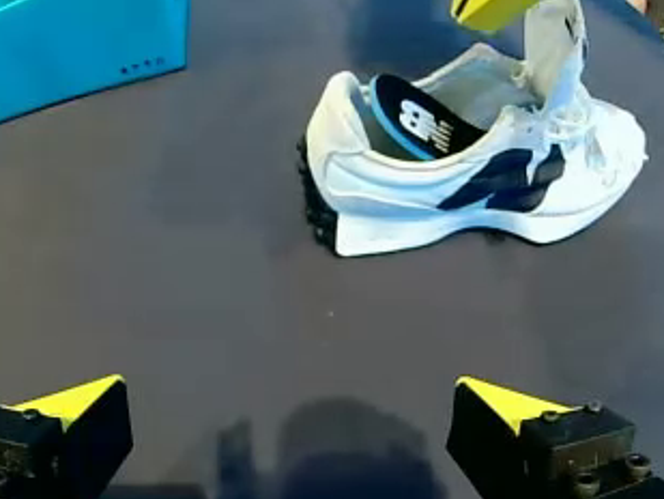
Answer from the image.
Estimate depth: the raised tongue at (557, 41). I'd say 233 mm.
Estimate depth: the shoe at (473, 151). I'd say 252 mm.
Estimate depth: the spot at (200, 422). I'd say 272 mm.
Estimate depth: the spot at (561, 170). I'd say 287 mm.
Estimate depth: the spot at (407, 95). I'd say 272 mm.
